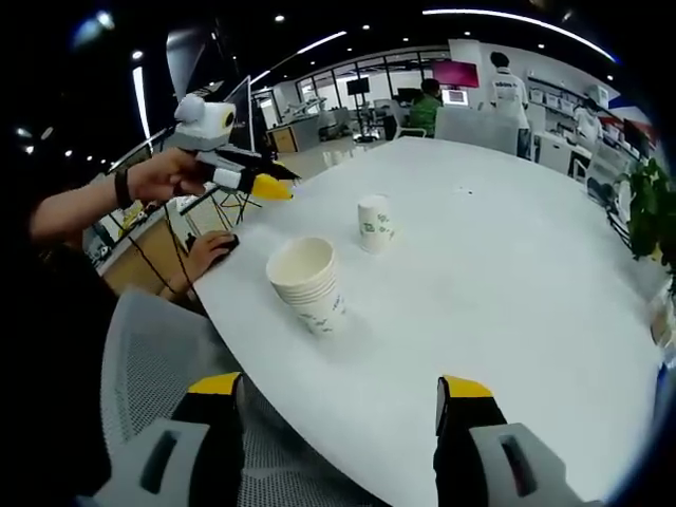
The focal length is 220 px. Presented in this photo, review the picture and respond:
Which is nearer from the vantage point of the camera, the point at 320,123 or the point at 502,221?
the point at 502,221

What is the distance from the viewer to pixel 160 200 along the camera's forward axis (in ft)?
0.756

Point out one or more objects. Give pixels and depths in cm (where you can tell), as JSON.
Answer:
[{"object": "single cup", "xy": [373, 223], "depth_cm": 34.4}, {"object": "grey mesh chair", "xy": [158, 349]}]

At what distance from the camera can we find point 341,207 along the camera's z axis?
1.716ft

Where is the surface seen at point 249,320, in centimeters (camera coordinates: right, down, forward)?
(-14.1, 7.9, 32.3)

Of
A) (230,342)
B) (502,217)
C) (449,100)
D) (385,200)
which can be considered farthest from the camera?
(449,100)

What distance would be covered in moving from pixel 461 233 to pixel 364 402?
0.334 m

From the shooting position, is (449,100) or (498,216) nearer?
(498,216)

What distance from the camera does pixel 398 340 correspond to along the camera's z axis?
253 mm

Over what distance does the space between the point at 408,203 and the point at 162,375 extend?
552 mm

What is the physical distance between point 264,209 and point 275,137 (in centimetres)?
480.3

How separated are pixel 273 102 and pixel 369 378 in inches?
257.34

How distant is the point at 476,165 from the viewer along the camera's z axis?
612 mm

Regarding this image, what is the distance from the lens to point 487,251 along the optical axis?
32.2cm

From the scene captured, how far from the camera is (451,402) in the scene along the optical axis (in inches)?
2.90

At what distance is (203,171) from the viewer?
0.219 meters

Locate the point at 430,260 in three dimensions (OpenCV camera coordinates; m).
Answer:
(0.147, -0.016, 0.336)

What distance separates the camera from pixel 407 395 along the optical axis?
201mm
